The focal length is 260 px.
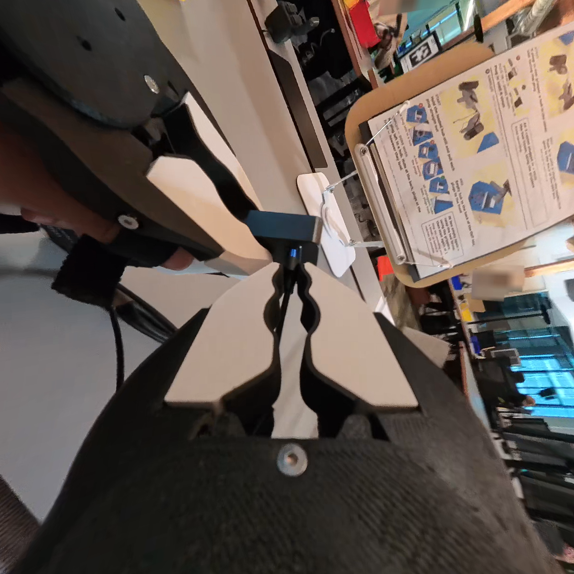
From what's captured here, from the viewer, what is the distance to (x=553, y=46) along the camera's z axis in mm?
367

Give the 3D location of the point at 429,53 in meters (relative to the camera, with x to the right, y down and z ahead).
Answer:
(1.149, -1.879, 2.001)

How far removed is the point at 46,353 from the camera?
0.566 feet

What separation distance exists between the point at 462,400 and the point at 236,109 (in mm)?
467

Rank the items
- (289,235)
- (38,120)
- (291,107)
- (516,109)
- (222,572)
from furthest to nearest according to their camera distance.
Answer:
(291,107) > (516,109) > (289,235) > (38,120) > (222,572)

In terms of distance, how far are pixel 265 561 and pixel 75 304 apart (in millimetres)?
214

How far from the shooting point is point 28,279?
17.3cm

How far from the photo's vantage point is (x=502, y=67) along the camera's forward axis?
368mm

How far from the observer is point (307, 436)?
35.9cm

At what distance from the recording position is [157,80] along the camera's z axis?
98mm

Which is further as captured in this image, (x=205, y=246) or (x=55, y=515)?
(x=205, y=246)

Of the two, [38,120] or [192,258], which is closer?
[38,120]

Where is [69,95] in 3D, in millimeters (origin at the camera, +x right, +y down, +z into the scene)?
(-56, -50, 67)

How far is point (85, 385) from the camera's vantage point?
185 millimetres

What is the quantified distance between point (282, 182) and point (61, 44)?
0.41 m

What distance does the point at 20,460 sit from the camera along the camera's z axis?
0.15 metres

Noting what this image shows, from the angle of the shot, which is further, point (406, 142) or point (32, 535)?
point (406, 142)

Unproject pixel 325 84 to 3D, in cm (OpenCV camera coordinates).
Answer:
(46.2, -241.7, 300.2)

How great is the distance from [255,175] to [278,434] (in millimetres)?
365

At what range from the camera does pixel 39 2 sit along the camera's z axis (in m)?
0.07

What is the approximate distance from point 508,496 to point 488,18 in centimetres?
721.0

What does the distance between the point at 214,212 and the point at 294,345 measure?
11.70 inches

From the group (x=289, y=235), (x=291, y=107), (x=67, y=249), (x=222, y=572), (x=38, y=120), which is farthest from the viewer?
(x=291, y=107)
